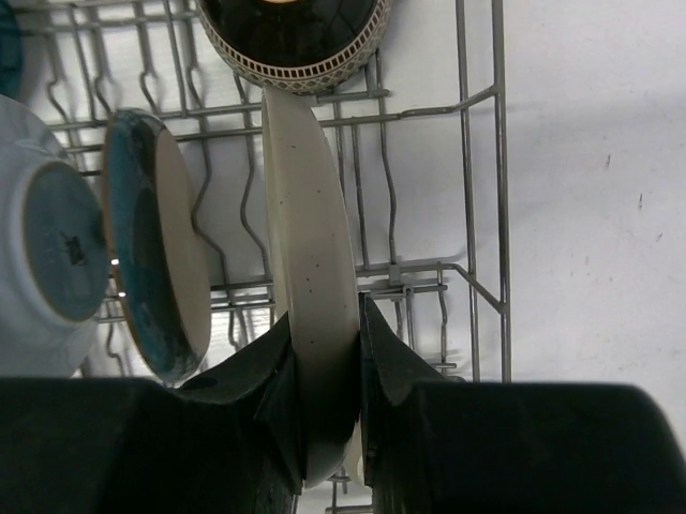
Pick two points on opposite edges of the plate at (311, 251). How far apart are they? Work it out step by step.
Real span ≈ 11.5 cm
Edges: (292, 95), (337, 468)
Span in the image = √((337 - 292)² + (468 - 95)²) = 376 px
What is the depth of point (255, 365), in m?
0.086
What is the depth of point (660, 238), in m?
0.288
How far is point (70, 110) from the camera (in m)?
0.268
